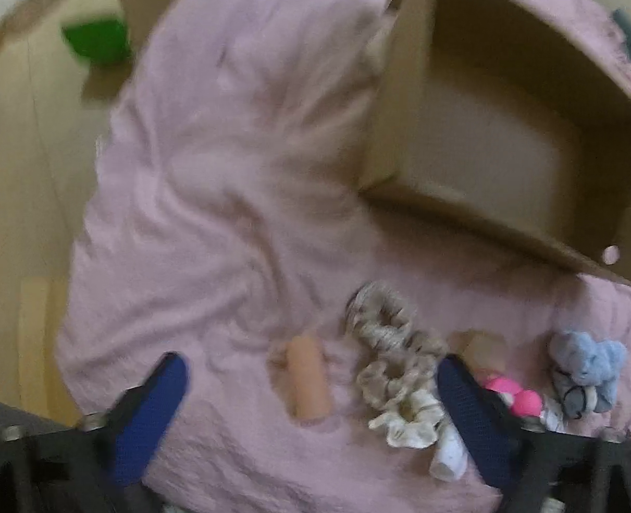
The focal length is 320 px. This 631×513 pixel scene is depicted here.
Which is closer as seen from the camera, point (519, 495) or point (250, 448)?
point (519, 495)

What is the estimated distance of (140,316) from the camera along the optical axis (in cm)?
18.0

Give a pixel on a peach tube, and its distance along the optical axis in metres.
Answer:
(308, 376), 0.177 metres

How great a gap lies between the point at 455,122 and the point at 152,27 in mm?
884

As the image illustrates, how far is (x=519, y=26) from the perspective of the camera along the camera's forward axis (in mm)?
164

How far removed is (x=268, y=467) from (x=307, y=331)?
0.283 ft

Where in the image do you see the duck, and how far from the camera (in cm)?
(514,394), 18.7 cm

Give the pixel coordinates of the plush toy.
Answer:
(587,368)

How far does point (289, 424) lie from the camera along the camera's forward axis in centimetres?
17.1

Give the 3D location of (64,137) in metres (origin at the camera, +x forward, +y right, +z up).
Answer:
(0.712, -0.765, 0.369)

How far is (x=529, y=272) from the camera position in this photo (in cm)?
23.2

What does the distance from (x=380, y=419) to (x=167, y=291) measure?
154 millimetres

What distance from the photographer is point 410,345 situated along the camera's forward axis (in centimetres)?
19.8

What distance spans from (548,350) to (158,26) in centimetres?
46.2

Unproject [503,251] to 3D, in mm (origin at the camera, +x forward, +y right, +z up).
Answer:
(232, 155, 5)

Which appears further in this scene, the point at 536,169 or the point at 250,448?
the point at 536,169

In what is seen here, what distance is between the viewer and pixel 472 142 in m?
0.233

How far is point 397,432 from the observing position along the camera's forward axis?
0.550 ft

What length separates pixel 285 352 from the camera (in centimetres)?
19.1
